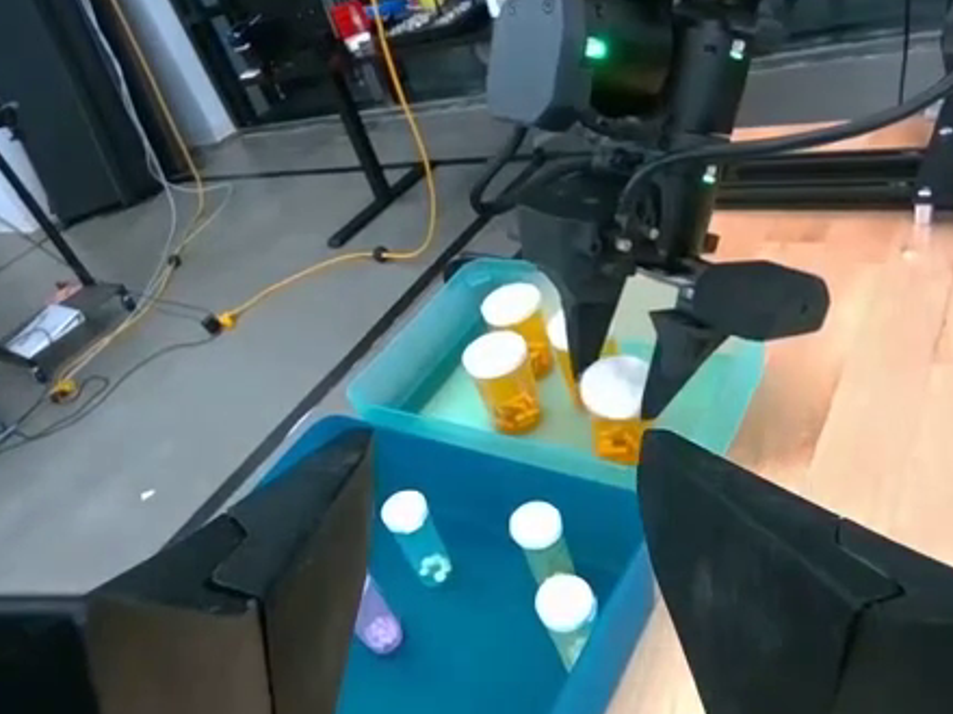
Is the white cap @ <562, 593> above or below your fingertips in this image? The white cap @ <562, 593> appears below the fingertips in the image.
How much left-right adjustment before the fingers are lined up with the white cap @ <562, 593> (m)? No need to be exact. Just about 0.05 meters to the right.
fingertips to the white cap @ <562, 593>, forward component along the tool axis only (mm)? 177 millimeters or so.
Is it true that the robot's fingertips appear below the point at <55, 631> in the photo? No.
